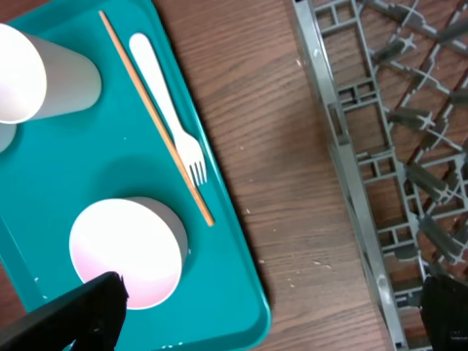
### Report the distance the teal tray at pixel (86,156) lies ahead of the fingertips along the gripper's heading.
About 25.0 centimeters along the axis.

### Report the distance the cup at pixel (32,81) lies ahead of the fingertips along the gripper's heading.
About 18.9 centimeters along the axis.

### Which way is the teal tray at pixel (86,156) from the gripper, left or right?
It's left for the teal tray at pixel (86,156).

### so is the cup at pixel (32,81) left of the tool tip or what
Yes.

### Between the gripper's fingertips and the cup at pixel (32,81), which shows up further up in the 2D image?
In the 2D image, the cup at pixel (32,81) appears further up.

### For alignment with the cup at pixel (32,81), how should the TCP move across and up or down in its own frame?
It's 19.7 centimeters left and 3.4 centimeters up in the gripper's frame.

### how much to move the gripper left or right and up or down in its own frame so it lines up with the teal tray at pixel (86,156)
You'd move 20.8 centimeters left and 5.5 centimeters down.

